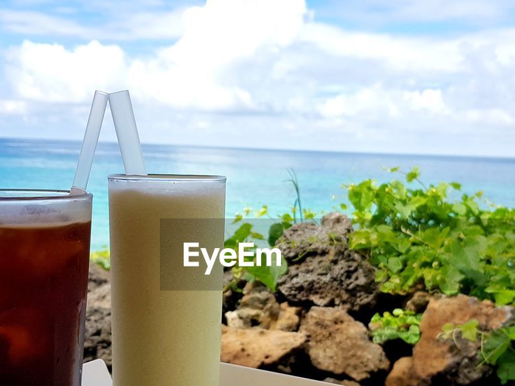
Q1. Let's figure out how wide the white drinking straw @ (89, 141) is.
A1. 0.7 cm.

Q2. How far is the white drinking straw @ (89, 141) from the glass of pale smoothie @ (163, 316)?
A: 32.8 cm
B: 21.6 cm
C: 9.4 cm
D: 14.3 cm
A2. C

